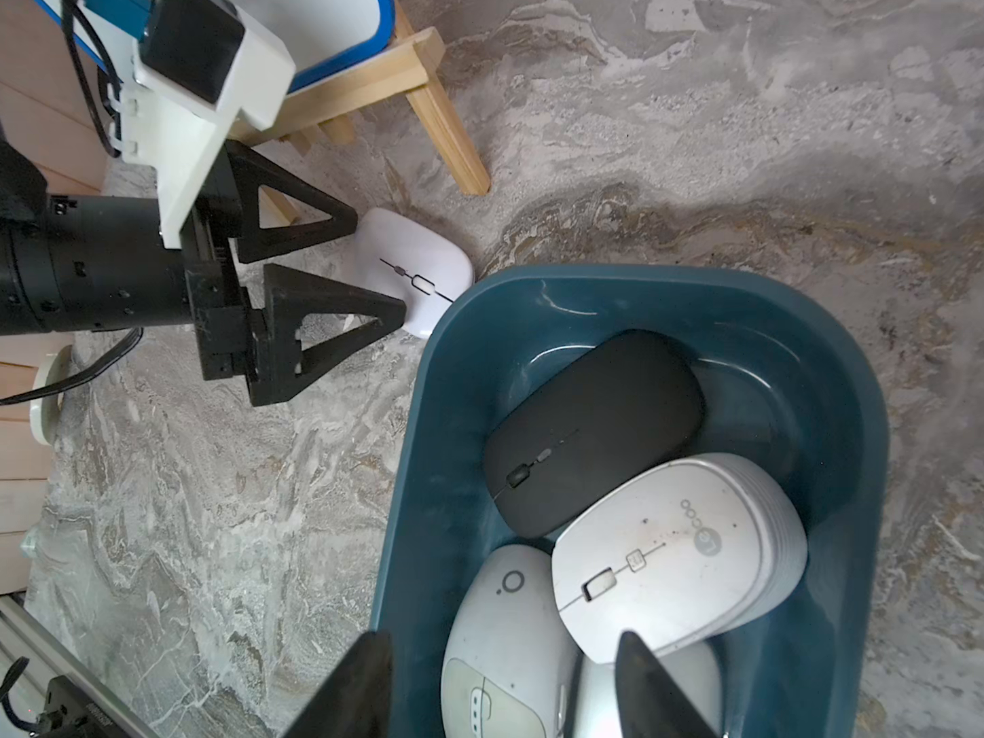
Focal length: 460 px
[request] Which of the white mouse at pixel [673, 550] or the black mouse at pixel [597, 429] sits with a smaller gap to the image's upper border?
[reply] the black mouse
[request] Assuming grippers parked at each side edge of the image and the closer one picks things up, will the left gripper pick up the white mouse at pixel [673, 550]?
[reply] no
